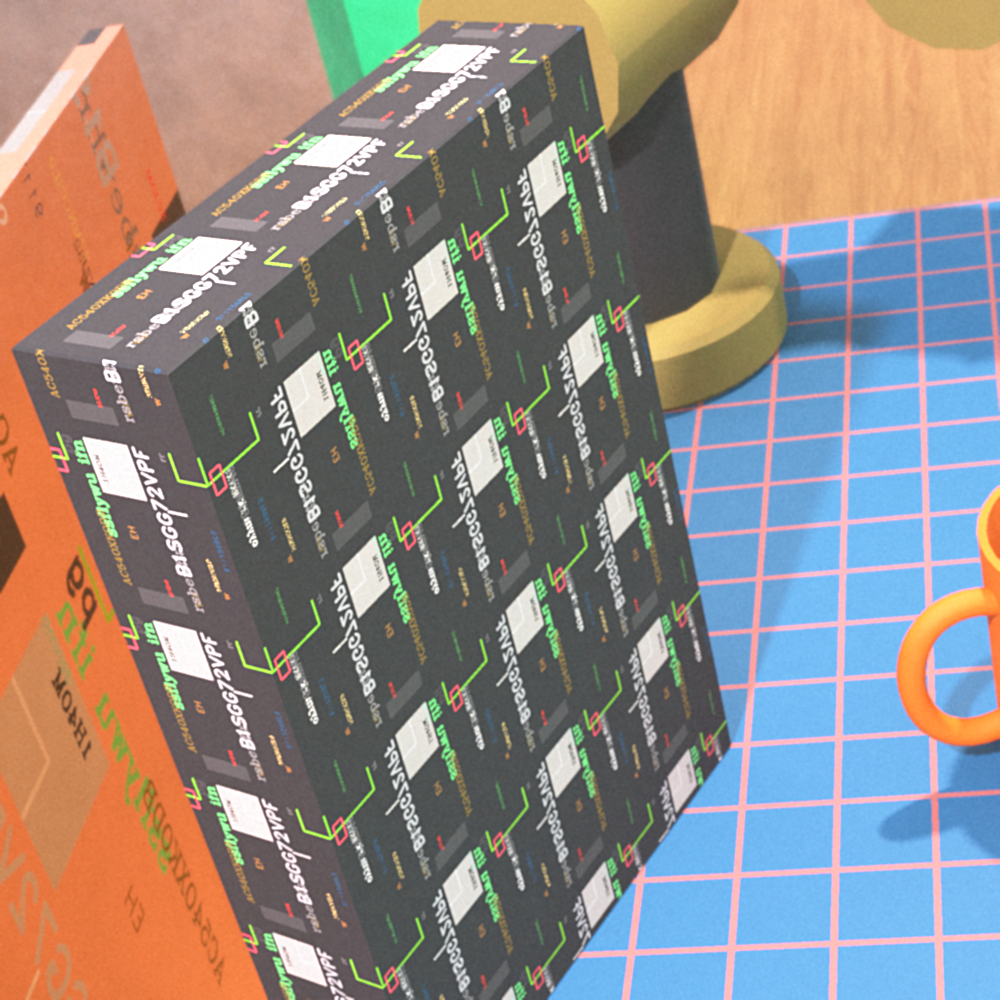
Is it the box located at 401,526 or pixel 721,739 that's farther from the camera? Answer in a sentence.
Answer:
In this photo, of the box located at 401,526 and pixel 721,739, the more distant one is pixel 721,739.
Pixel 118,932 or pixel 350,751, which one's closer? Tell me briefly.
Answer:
Depth-wise, of pixel 350,751 and pixel 118,932, the nearer is pixel 350,751.
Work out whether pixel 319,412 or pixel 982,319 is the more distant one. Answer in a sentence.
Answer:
From the camera's viewpoint, the farther of pixel 319,412 and pixel 982,319 is pixel 982,319.
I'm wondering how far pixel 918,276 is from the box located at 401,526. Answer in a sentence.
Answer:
The segment joining the box located at 401,526 and pixel 918,276 has a length of 53.1 cm.
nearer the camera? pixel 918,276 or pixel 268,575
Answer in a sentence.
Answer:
In this photo, of pixel 918,276 and pixel 268,575, the one closer to the camera is pixel 268,575.
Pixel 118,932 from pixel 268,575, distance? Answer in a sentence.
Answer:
Pixel 268,575 lies at a distance from pixel 118,932 of about 52.1 cm.
